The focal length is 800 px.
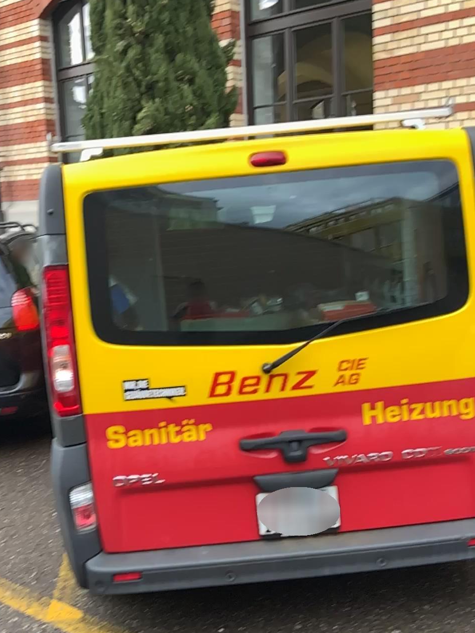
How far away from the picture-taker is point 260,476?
2.94 meters

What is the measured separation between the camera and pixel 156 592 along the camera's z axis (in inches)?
133

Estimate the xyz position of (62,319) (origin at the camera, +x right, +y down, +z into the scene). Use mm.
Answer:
(-645, 10, 2907)

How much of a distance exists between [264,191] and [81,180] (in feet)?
2.17

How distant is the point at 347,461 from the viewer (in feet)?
9.73

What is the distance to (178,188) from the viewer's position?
292 centimetres

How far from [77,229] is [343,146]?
3.29 feet

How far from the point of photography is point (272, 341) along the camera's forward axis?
9.52 feet

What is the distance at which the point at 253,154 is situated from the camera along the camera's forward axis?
114 inches

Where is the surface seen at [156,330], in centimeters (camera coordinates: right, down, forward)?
(-30, 5, 288)

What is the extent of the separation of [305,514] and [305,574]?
365 millimetres

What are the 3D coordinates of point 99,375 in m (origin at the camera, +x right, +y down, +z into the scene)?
(-0.50, 0.21, 2.88)

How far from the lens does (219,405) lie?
291 centimetres

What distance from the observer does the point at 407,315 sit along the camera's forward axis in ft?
9.60

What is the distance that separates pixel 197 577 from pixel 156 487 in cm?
40

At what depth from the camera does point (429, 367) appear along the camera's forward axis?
297 cm

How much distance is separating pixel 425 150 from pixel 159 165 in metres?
0.95
